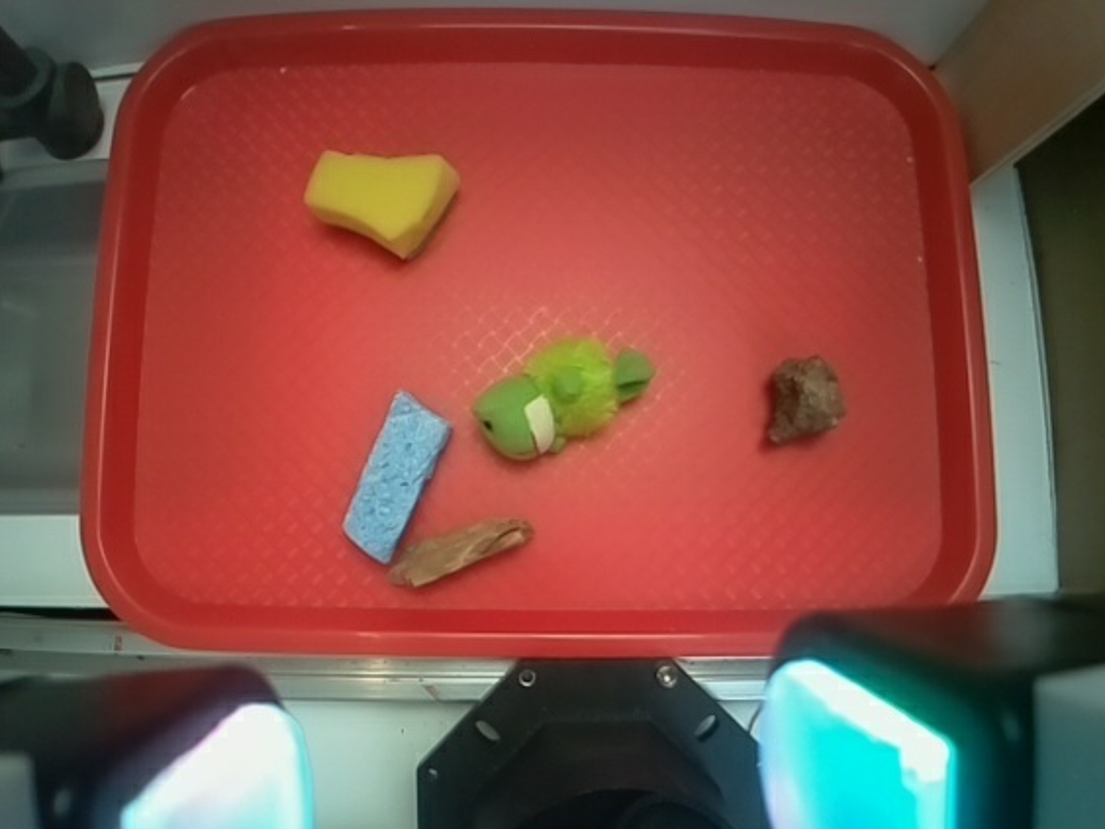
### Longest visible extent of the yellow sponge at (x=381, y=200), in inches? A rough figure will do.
That's around 2 inches.

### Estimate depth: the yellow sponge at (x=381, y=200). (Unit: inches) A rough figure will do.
The camera is 11 inches from the yellow sponge at (x=381, y=200).

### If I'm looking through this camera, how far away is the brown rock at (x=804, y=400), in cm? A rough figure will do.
Maybe 27 centimetres.

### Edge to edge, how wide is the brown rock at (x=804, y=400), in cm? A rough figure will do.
Probably around 3 centimetres.

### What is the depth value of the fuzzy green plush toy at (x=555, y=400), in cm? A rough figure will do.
It's roughly 26 centimetres from the lens.

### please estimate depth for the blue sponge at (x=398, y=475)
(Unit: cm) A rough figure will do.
Looks like 27 centimetres.

